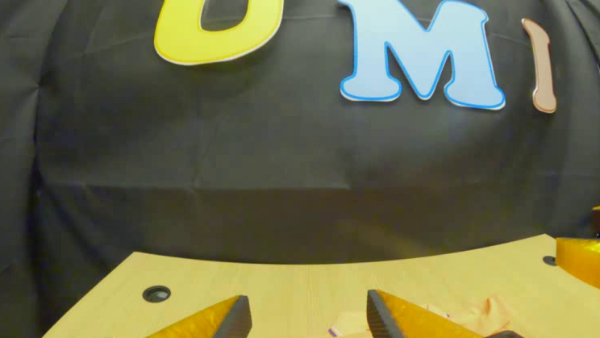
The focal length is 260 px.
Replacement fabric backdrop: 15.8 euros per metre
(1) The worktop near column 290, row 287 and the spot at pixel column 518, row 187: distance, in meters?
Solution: 0.566 m
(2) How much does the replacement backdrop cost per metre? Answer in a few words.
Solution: 15.8 euros per metre
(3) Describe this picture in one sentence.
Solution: A gripper with two orange and dark fingers reaches over a pale wooden table with a crumpled peach-coloured cloth on it, in front of a black fabric backdrop with colourful letters.
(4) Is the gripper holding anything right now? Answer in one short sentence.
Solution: No, there is nothing visible between its two fingers.
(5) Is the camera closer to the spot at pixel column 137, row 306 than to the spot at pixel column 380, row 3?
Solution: Yes
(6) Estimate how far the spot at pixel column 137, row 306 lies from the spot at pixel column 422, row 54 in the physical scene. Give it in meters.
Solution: 0.752 m
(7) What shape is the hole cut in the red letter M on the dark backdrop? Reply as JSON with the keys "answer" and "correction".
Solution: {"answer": null, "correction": "The letter M is light blue, not red, and no hole is cut in it."}
